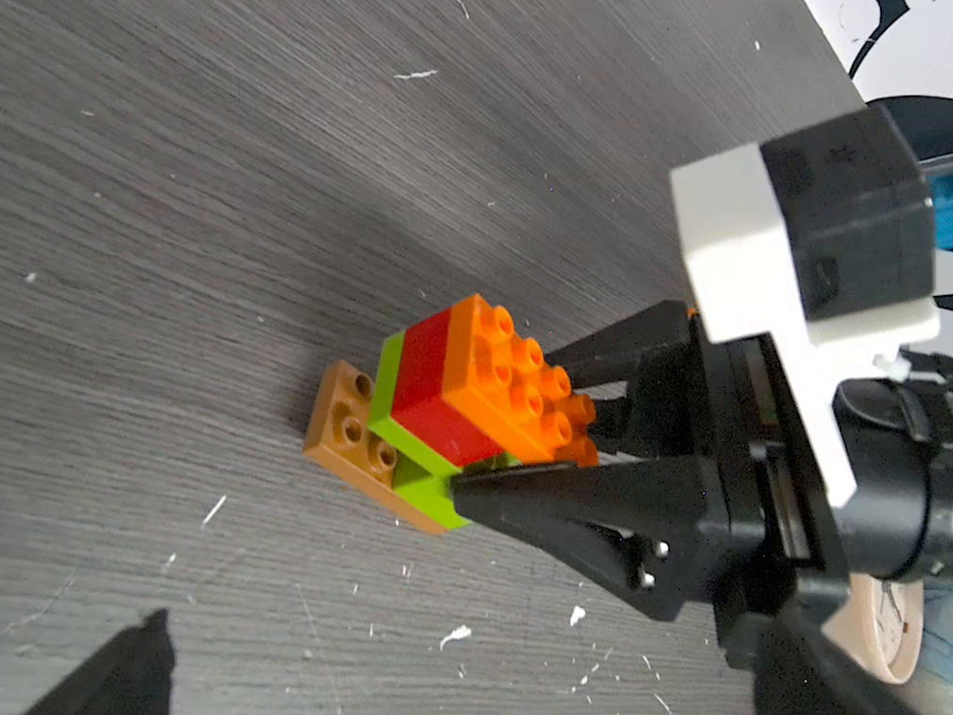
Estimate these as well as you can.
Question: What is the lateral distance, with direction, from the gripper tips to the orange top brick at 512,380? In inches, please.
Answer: Close to 0.7 in right.

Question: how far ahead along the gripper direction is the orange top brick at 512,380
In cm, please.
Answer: Approx. 9.1 cm.

